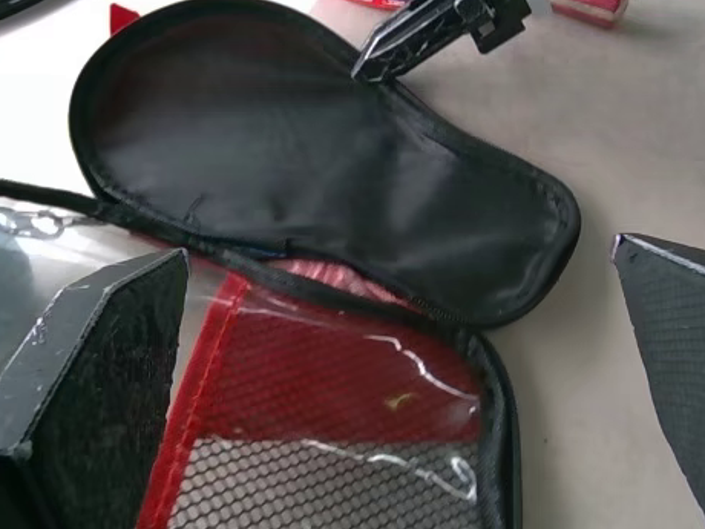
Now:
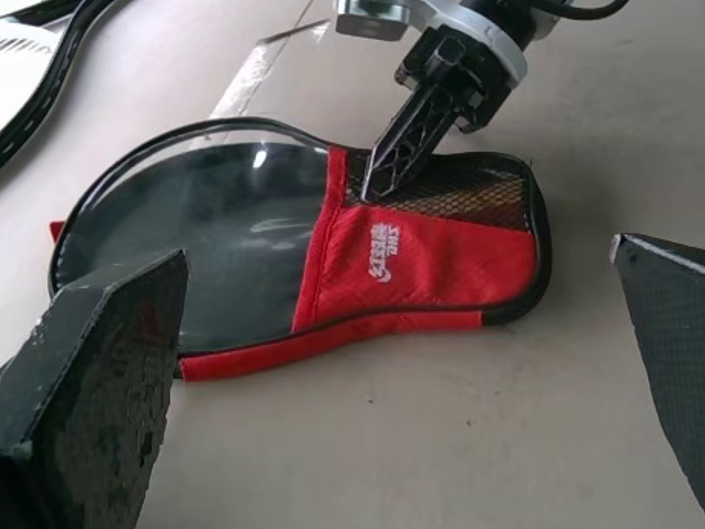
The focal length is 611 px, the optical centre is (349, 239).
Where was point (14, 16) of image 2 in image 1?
out of view
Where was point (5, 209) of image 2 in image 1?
[62, 20]
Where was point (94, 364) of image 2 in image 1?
on the gripper
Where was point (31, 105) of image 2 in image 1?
out of view
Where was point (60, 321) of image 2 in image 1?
on the gripper
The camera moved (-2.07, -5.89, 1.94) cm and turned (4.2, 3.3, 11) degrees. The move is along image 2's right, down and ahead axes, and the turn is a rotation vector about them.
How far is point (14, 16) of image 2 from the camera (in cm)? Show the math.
Match in image 1: out of view, so can't triangulate
Depth ~ 57.1 cm
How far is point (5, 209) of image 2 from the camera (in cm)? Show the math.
Match in image 1: (62, 20)
Lens distortion: small
Corrected for the turn = (62, 20) rotated by (-4.2, -3.3, -11) degrees = (-9, 125)
Parallax in y = 125 - 209 = -84 px
Pixels from centre = 125 - 239 = -114 px
Depth = (focal length * move down - pixels from centre * move ahead) / parallax = (611 * (-5.89) - (-114) * 1.94) / (-84) = (-3598.79 - (-221.16)) / (-84) = -3377.63 / (-84) = 40.2 cm
